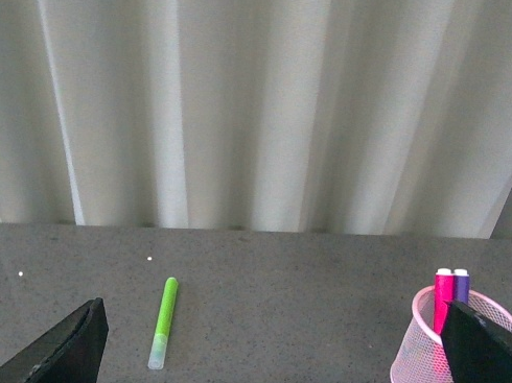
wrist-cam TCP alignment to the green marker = 0.085 m left; 0.258 m down.
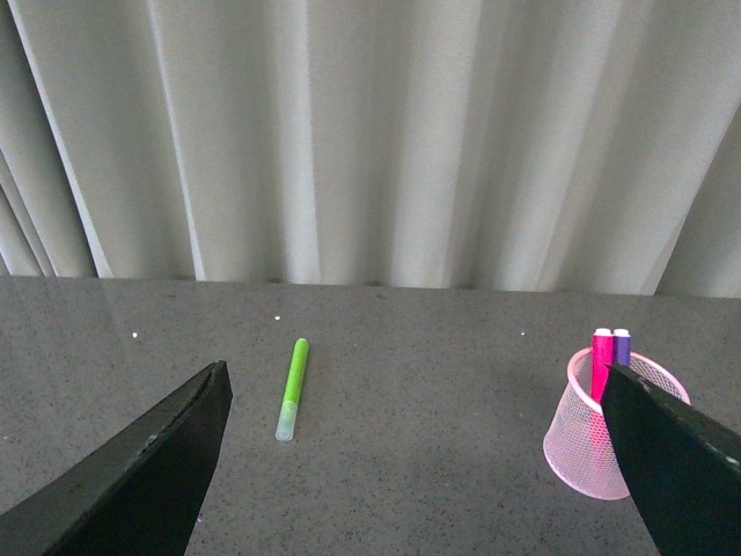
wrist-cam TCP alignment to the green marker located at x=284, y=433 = 0.088 m left; 0.265 m down.
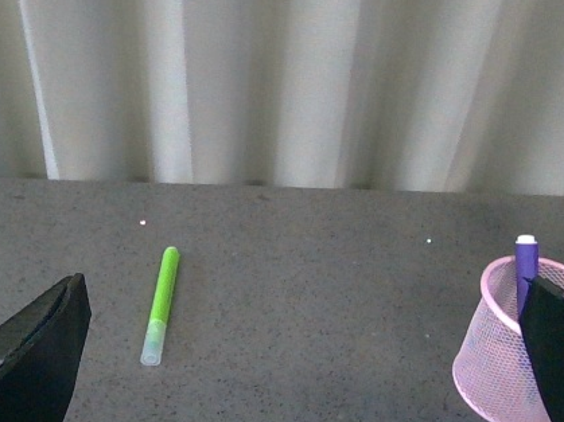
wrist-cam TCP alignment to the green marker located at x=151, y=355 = 0.088 m left; 0.262 m down.
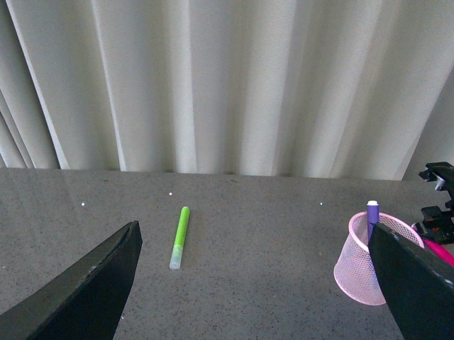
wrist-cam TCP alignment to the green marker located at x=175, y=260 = 0.086 m left; 0.260 m down.
